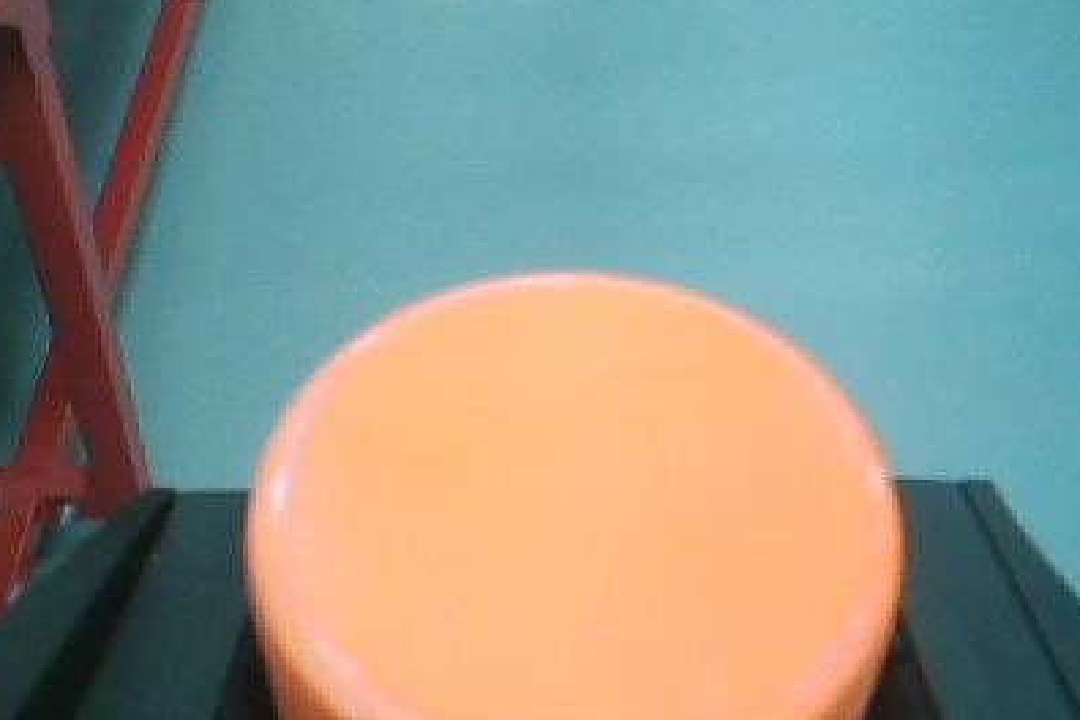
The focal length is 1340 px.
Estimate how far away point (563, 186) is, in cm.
181.0
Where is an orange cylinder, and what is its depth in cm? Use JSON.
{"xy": [579, 535], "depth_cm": 9.5}
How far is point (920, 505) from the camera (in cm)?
10.8
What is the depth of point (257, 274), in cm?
166.1
